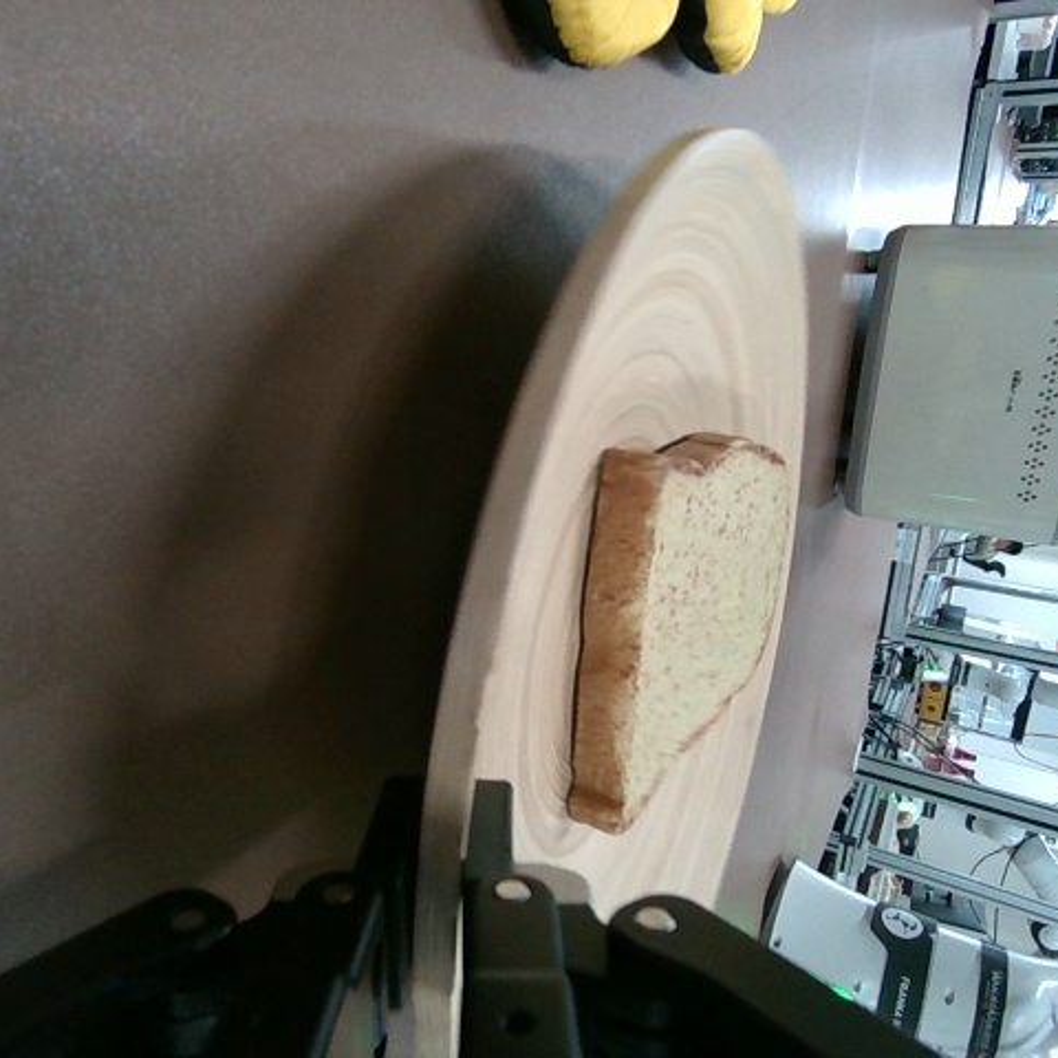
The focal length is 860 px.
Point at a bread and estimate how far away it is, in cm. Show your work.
Location: (691, 538)
Edges: (660, 780), (703, 435)
Size in pixels = √((703 - 660)² + (780 - 435)²) = 348 px
True size ≈ 11.1 cm
Distance = focal length × true size / size in pixels = 860 × 11.1 / 348 = 27.4 cm
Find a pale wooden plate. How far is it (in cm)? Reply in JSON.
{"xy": [675, 331], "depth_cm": 25.0}
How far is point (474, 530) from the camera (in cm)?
22.2
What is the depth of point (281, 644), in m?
0.167
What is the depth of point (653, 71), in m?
0.272
